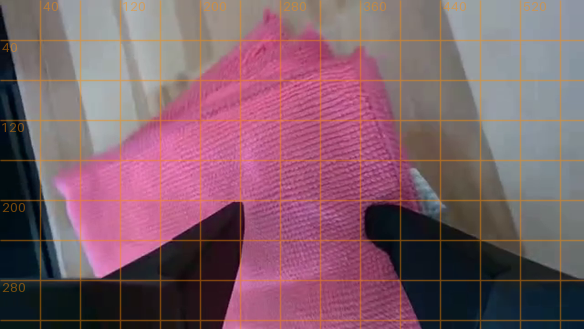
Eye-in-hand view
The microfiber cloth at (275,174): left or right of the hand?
left
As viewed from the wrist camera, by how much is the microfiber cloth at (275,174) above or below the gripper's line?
up by 1.6 cm
